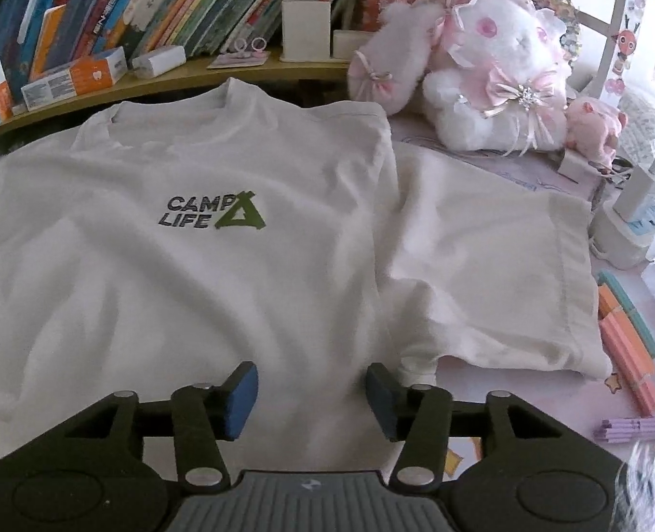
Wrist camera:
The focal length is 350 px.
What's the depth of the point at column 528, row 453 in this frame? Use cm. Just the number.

5.5

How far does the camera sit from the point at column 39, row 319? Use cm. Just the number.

16.9

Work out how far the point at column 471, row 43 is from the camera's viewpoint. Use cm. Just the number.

24.7

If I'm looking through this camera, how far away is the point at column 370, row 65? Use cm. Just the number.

31.0

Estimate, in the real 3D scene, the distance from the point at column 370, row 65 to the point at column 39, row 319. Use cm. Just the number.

34.8

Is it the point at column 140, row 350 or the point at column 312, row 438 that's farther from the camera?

point at column 140, row 350

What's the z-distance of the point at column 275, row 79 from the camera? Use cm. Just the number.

35.4

